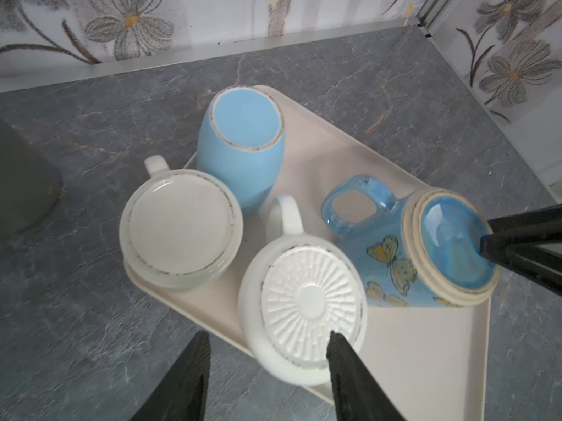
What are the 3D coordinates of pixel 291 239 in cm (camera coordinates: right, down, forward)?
(0.7, 1.9, 17.0)

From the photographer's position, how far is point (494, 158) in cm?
41.6

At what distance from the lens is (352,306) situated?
166 mm

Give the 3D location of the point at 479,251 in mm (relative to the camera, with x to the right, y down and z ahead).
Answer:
(140, 27, 177)

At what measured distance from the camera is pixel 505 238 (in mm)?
165

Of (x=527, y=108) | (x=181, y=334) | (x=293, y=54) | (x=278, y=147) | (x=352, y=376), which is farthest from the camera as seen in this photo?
(x=527, y=108)

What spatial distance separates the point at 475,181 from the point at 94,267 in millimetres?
508

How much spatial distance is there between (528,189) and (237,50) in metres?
0.512

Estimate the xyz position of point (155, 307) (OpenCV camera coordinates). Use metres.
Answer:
(-0.113, 0.082, 0.209)

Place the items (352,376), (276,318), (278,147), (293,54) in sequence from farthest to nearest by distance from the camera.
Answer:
(293,54)
(278,147)
(276,318)
(352,376)

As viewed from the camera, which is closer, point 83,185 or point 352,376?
point 352,376

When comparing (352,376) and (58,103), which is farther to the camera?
(58,103)

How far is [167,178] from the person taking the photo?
0.533 ft

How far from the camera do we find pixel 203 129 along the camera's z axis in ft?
0.570

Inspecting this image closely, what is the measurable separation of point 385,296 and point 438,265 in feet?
0.162

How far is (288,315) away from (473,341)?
0.263m

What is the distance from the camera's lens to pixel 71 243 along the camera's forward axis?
0.205m

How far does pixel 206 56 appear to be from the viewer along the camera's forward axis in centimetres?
31.8

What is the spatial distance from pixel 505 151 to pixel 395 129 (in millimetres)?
219

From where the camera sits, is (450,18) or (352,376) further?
(450,18)

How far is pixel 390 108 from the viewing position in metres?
0.385

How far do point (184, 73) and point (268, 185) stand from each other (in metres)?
0.207

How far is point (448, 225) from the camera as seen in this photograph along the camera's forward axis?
17.7cm
